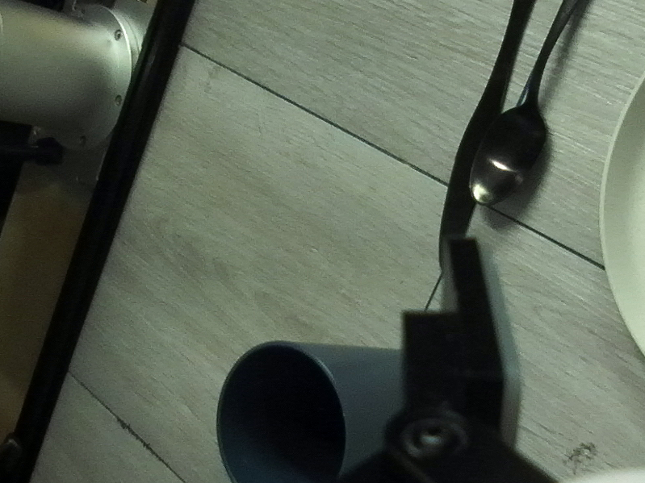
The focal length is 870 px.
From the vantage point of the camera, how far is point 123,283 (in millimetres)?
759

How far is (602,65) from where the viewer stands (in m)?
0.499

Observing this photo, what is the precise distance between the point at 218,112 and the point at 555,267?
0.309 m

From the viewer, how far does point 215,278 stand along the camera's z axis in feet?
2.260

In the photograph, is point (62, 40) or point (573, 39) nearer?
point (573, 39)

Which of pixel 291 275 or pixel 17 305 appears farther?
pixel 17 305

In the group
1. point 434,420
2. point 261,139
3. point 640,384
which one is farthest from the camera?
point 261,139

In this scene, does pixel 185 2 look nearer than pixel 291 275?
No

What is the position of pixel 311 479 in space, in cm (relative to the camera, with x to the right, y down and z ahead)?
(-0.6, 13.7, 49.6)

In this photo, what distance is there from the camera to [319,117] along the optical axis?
0.630 m

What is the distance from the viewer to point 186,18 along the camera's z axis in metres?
0.719

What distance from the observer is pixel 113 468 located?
0.757 meters

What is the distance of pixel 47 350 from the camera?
80.2 centimetres

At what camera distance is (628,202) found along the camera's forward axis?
480 mm

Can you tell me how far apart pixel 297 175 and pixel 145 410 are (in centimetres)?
24.8

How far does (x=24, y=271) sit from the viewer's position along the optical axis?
0.850m

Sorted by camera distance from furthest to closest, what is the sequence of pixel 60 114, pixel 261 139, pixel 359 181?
pixel 60 114 > pixel 261 139 > pixel 359 181

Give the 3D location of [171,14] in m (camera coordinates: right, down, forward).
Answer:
(-0.119, -0.180, 0.712)

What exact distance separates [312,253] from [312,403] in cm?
13.7

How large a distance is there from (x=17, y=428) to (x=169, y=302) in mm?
230

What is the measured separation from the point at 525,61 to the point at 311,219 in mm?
191

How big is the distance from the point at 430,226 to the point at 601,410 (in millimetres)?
160

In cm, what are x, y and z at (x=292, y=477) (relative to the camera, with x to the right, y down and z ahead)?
(-1.6, 13.4, 48.9)
